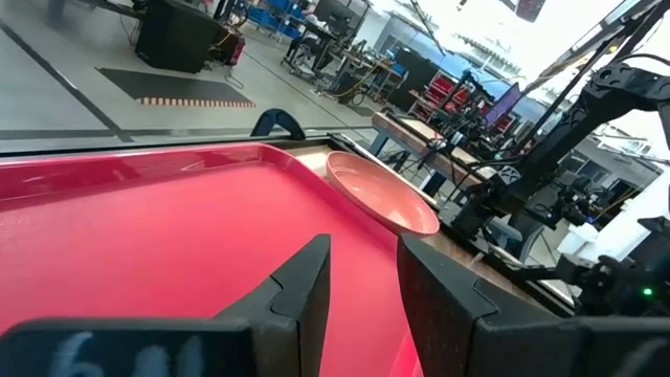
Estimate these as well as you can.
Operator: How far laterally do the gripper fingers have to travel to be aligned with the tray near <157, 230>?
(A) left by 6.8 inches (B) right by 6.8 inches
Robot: A
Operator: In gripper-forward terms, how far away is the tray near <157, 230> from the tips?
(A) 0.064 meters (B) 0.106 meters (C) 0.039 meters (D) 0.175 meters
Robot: D
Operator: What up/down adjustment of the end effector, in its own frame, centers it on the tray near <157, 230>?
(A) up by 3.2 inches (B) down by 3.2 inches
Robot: B
